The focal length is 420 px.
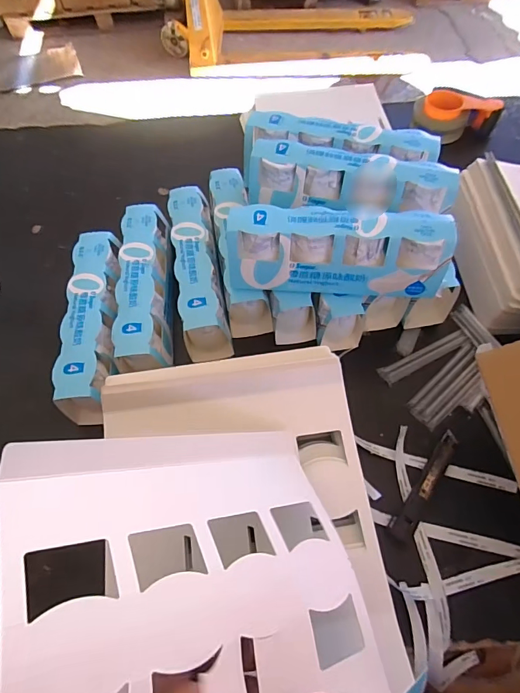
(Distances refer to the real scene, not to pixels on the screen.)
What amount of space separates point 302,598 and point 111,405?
0.273 m

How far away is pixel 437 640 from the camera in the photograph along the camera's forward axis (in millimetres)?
450

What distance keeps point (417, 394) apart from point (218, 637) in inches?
16.40

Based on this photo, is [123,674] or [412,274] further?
[412,274]

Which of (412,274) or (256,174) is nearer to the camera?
(412,274)

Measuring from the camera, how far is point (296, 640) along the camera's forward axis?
31.0 centimetres

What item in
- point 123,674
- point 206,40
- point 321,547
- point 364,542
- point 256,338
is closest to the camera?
point 123,674

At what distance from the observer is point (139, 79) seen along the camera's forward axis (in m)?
2.401

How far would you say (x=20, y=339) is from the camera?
67.7cm

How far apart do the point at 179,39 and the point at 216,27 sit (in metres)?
0.207

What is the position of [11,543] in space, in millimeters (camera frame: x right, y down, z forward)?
(-151, 120, 255)

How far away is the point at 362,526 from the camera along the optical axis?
0.427 metres

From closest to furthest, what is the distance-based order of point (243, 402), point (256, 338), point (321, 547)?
point (321, 547)
point (243, 402)
point (256, 338)

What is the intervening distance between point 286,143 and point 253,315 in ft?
0.792

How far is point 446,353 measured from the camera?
0.612 m

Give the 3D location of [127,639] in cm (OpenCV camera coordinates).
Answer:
(-7.9, 17.5, 24.9)

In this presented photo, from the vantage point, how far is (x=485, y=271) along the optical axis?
0.618 metres

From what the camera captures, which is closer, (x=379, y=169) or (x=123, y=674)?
(x=123, y=674)

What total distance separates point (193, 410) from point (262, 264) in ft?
0.657

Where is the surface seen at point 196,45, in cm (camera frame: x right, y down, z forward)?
(-32.3, -153.6, 212.7)

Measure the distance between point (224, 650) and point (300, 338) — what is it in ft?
1.376

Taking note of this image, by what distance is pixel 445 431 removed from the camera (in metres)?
0.565

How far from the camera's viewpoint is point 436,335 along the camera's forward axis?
25.25 inches
